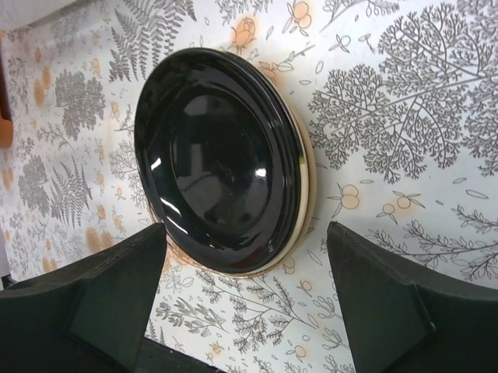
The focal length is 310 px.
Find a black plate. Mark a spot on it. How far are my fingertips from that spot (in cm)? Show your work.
Where the fingertips would meet: pixel (246, 229), depth: about 14.9 cm
Black plate: pixel (216, 148), depth: about 20.8 cm
Ahead = object depth - fingertip depth = 20.8 - 14.9 = 5.9 cm
Right of the fingertips: about -2.1 cm
Down from the fingertips: about -4.8 cm
Distance = sqrt(ahead^2 + right^2 + down^2) = sqrt(5.9^2 + (-2.1)^2 + (-4.8)^2) = 7.9 cm
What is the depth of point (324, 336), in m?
0.212
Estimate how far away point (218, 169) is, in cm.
21.2
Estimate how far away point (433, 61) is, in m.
0.149
